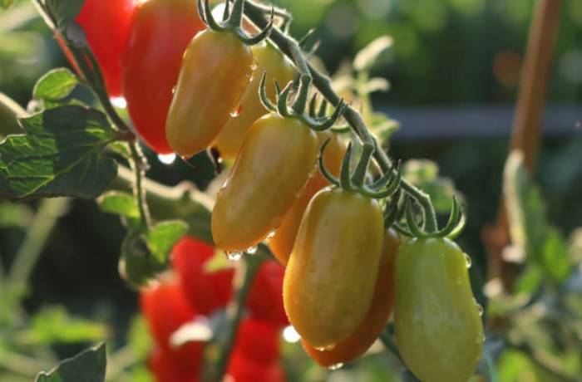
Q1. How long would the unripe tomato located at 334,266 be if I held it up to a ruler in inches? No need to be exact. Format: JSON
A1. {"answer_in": 2}

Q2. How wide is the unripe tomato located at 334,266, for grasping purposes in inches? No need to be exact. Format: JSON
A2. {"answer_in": 1}

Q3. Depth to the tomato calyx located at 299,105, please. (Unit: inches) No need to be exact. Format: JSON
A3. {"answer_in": 17}

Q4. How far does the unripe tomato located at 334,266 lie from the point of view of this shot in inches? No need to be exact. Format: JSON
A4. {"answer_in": 17}

